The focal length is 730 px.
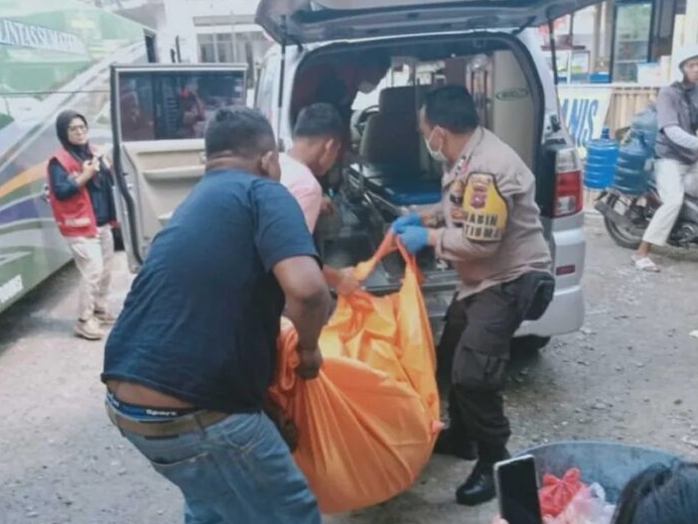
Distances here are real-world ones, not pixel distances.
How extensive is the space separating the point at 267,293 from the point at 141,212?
3.33 m

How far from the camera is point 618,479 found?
7.15 feet

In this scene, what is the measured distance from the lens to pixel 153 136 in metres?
5.78

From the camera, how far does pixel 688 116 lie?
19.0 feet

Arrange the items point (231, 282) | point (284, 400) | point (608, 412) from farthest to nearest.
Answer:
point (608, 412), point (284, 400), point (231, 282)

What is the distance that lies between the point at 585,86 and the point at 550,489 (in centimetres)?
682

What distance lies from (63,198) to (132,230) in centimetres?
51

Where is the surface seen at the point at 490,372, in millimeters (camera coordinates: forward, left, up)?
(2727, -523, -411)

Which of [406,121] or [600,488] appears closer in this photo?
[600,488]

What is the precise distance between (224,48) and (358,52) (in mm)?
20772

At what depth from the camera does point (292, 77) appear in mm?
3607

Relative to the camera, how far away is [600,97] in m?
7.79

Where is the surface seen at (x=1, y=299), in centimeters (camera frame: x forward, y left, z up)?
(450, 221, -24)

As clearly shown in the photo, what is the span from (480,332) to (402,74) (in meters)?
3.44

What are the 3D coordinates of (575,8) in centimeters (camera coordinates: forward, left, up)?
(321, -98, 109)

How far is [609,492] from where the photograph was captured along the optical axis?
7.13ft

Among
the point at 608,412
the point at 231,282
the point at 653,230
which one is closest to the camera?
the point at 231,282

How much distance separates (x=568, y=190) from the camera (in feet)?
11.7

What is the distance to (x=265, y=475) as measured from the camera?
72.4 inches

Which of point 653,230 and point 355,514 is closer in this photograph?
point 355,514

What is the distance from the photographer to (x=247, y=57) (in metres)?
22.6

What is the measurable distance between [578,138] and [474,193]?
590cm

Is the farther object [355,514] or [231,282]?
[355,514]
